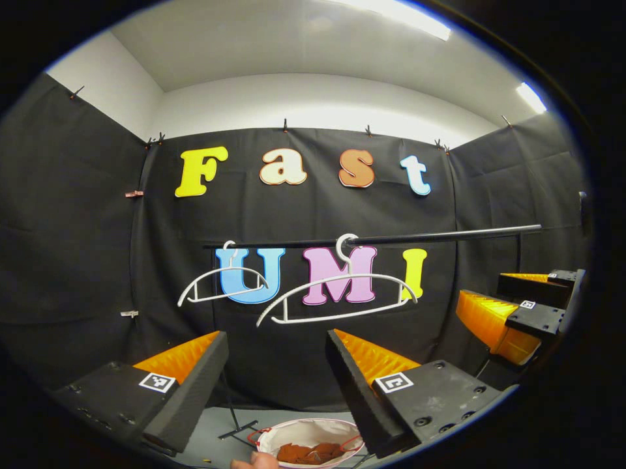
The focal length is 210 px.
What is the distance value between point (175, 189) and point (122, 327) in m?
0.89

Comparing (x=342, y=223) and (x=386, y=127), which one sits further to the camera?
(x=386, y=127)

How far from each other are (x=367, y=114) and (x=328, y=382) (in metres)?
2.02

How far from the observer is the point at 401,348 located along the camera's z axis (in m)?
0.95

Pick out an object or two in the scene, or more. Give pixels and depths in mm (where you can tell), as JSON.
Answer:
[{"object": "rail", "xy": [441, 235], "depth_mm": 475}, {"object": "rust-coloured clothes", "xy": [308, 452]}]

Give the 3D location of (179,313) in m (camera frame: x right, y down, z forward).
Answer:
(-0.656, 0.462, 0.821)

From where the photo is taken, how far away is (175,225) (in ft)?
2.92

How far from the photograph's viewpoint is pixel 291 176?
1.04 meters

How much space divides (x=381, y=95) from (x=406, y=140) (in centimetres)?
68.0

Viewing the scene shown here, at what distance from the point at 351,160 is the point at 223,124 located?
38.20 inches

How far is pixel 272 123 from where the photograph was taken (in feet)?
4.01

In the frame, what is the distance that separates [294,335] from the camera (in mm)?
878

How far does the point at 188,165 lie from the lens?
37.27 inches

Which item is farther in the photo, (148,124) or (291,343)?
(148,124)

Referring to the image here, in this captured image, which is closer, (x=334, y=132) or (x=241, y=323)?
(x=241, y=323)

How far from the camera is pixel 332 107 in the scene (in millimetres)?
1318

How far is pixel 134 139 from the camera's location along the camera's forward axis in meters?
0.78

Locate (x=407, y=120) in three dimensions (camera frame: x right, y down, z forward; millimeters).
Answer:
(810, -1015, 1309)
